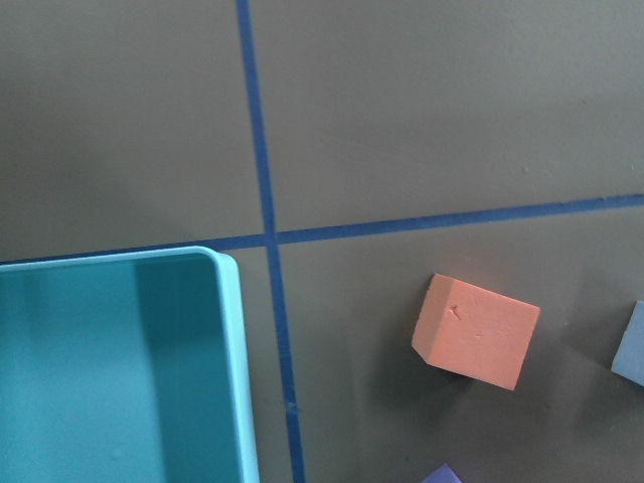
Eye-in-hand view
Operator: Estimate how far from the lens the surface at 347,202 is.
Robot: ~37.4 cm
Operator: Is the surface at 34,245 less than 20 cm from the camera?
Robot: no
Operator: How far from the camera would you say the surface at 613,247 is?
Robot: ~38.1 cm
Operator: From this vantage point, how far off is the surface at 501,468?
Robot: ~38.2 cm
Operator: Estimate how far from the lens the surface at 302,19 is.
Robot: ~37.1 cm
